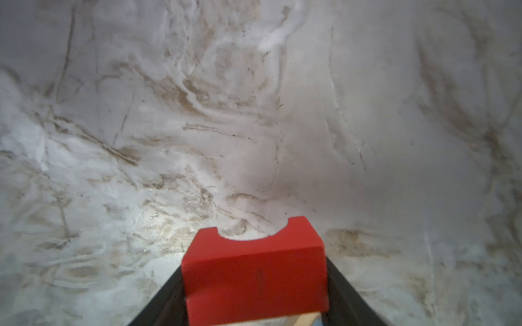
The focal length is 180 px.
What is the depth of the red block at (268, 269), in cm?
7.6
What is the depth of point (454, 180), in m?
0.134
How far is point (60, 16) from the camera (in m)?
0.145
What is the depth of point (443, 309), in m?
0.138
